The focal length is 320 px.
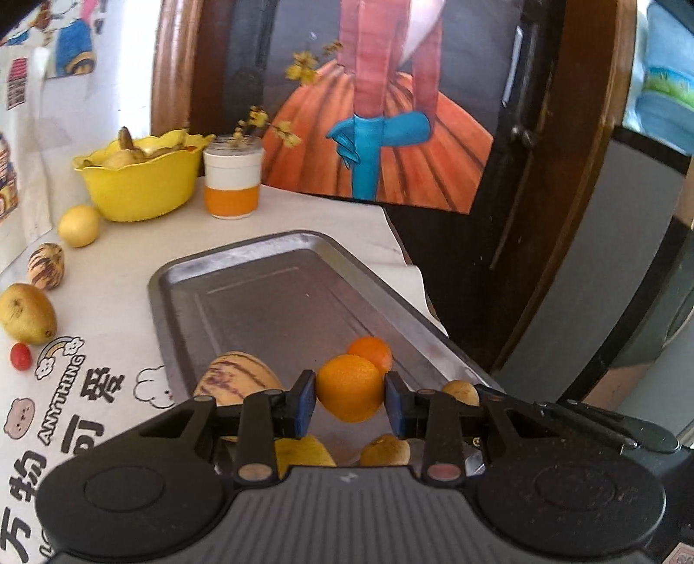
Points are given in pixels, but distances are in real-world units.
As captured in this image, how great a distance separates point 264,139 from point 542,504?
0.779m

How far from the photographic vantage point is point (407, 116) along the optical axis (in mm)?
668

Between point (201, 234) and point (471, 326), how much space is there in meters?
0.946

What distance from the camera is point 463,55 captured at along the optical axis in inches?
22.54

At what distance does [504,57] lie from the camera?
0.574m

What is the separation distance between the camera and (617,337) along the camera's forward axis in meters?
0.466

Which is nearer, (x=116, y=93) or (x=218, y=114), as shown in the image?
(x=116, y=93)

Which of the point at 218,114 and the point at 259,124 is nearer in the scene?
the point at 259,124

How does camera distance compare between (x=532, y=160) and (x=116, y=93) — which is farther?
(x=532, y=160)

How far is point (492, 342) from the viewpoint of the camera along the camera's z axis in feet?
3.045

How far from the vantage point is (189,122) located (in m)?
0.437

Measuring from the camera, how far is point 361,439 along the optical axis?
0.623 feet

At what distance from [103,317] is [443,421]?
0.288 m

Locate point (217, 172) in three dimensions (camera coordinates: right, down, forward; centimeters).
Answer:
(-16.7, -16.3, 36.2)

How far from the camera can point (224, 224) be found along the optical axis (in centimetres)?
39.4

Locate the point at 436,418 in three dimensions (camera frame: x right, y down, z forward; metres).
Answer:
(0.024, 0.033, 0.082)

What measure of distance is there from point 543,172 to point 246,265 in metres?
0.790

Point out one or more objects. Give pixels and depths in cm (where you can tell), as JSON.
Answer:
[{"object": "small red fruit", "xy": [20, 356]}, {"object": "striped melon", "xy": [46, 266]}, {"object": "metal tray", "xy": [261, 277], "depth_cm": 30.9}, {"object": "pear", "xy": [27, 311]}, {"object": "striped fruit", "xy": [243, 376], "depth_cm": 15.9}, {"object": "orange-and-white jar", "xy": [234, 181], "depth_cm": 37.5}]
